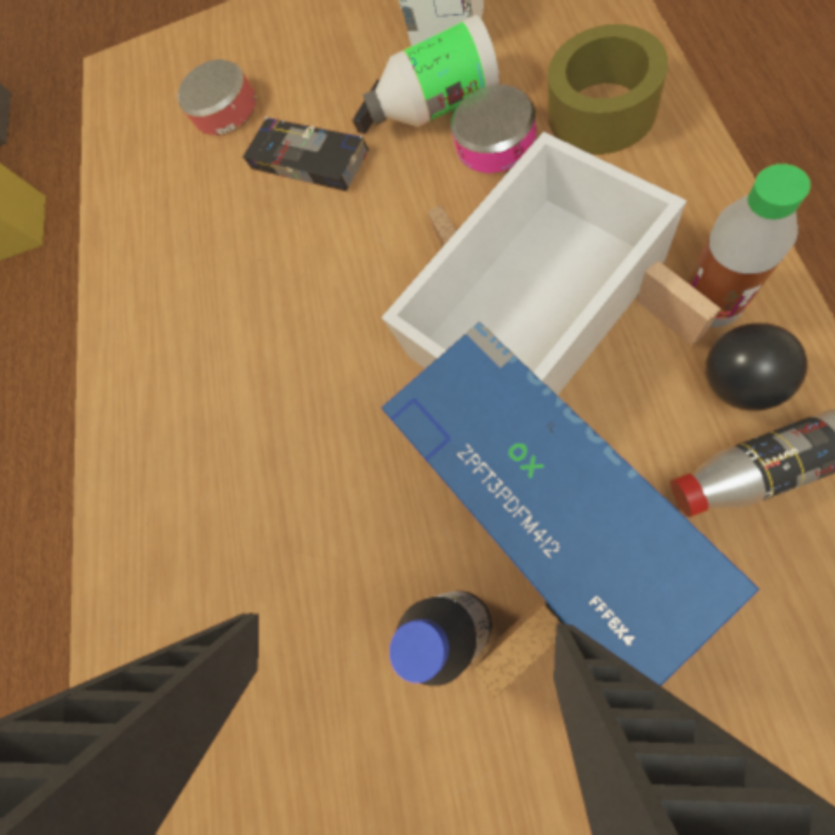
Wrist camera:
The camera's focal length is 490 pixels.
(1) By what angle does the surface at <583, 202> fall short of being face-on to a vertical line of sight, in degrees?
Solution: 90 deg.
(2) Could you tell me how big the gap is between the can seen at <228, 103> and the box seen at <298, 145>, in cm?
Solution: 4.1cm.
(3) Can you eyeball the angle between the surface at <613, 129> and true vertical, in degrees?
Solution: 0 deg.
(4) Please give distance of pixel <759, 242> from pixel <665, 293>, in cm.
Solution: 8.0cm.
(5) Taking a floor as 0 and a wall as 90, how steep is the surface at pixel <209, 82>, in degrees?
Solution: 0 deg.
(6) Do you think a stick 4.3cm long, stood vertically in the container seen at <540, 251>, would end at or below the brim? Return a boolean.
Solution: True
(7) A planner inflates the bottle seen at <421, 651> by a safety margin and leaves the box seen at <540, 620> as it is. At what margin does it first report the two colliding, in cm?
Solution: 0.7cm.
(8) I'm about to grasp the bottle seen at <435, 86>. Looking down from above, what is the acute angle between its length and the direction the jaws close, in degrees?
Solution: 25 deg.
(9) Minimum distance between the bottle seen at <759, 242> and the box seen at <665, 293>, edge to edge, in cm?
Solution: 0.6cm.
